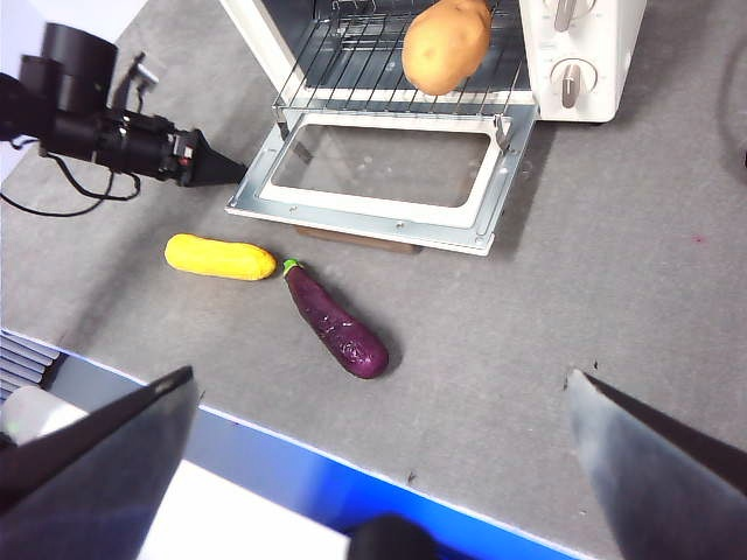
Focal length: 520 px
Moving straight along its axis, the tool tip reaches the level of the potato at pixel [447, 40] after 355 mm.
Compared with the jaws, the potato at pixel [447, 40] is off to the right.
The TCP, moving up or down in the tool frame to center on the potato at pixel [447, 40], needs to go 98 mm up.
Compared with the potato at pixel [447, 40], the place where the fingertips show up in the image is lower.
